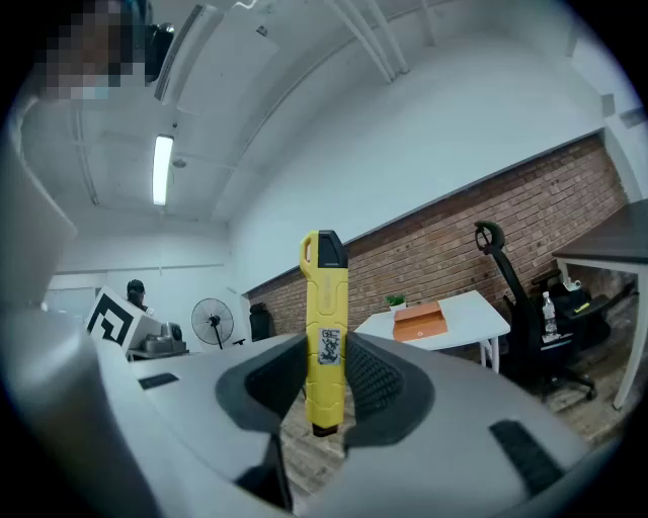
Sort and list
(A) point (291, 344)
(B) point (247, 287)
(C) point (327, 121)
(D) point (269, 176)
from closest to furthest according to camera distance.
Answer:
(A) point (291, 344) < (C) point (327, 121) < (D) point (269, 176) < (B) point (247, 287)

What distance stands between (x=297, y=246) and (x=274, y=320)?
1.437 metres

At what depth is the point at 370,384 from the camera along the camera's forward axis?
0.071 m

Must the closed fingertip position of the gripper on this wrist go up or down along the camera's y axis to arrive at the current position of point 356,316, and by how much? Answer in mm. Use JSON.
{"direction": "down", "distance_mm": 541}

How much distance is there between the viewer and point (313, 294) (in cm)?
10.8

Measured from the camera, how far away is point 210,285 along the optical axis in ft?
8.610

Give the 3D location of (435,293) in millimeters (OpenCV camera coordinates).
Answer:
(891, 285, 1056)

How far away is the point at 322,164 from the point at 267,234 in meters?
1.275

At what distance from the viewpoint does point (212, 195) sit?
244.8 cm

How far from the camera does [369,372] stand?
75 mm

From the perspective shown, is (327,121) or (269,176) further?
(269,176)

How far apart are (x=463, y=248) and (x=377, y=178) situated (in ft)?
2.957

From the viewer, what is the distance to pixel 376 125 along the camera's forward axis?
45.63 inches

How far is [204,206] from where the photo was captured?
2.615 meters

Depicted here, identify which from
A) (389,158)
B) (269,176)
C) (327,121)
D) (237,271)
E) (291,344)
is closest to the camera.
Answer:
(291,344)

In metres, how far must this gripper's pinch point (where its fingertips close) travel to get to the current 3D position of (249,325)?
3.449

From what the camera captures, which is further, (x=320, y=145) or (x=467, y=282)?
(x=320, y=145)

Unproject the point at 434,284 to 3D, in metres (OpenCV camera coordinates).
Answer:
(0.880, 0.211, 1.063)

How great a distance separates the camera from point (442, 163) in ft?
2.857

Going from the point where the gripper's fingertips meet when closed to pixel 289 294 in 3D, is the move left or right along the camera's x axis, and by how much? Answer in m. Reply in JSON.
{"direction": "left", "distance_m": 0.515}

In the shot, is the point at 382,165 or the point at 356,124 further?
the point at 356,124

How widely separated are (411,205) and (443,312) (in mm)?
783

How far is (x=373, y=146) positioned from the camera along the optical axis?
3.940 ft

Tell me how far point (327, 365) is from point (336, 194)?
5.052 feet

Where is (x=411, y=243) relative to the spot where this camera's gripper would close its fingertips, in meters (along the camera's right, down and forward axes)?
(0.733, -0.180, 1.071)

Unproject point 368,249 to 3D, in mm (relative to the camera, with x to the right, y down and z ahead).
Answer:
(412, -86, 1425)

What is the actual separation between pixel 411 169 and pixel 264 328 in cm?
283.1
